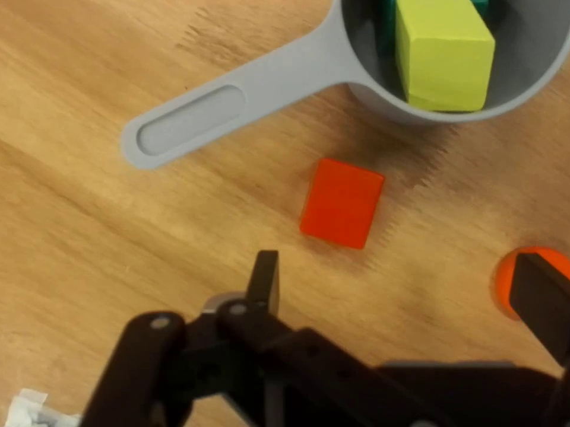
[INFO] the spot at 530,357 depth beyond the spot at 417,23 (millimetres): 67
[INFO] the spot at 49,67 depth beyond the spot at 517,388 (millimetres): 123
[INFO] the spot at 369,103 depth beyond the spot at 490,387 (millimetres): 101
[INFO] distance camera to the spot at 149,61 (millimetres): 208
